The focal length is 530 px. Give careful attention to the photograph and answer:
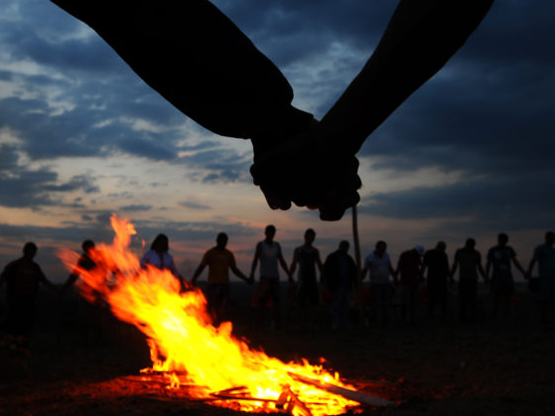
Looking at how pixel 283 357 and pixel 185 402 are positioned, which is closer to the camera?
pixel 185 402

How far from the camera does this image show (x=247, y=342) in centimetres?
871

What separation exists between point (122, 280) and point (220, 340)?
1.75m

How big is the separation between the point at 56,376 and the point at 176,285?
6.26 feet

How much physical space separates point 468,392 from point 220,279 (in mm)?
5244

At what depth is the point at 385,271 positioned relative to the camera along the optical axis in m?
11.4

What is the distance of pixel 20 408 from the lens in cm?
483

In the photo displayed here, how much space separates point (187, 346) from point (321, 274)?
4.89m

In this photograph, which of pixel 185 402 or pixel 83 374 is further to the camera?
pixel 83 374

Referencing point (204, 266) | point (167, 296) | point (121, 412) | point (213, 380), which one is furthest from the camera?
point (204, 266)

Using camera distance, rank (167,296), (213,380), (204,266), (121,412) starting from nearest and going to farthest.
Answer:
(121,412) → (213,380) → (167,296) → (204,266)

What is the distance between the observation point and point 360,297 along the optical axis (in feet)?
36.6

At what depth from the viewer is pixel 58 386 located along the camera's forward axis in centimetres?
576

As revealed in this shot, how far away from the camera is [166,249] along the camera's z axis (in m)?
8.80

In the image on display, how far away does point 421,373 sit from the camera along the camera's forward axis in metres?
6.52

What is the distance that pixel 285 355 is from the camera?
782 cm

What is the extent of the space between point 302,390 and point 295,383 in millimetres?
146

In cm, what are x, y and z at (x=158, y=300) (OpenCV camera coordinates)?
(-148, 115, 660)

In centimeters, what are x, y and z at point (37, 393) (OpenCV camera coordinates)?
(-245, 189, 545)

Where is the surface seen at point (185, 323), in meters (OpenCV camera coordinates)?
(-1.09, 1.36, 6.27)

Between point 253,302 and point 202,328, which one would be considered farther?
point 253,302

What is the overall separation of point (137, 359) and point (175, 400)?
11.3 ft

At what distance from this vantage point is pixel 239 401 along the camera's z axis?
16.1 ft
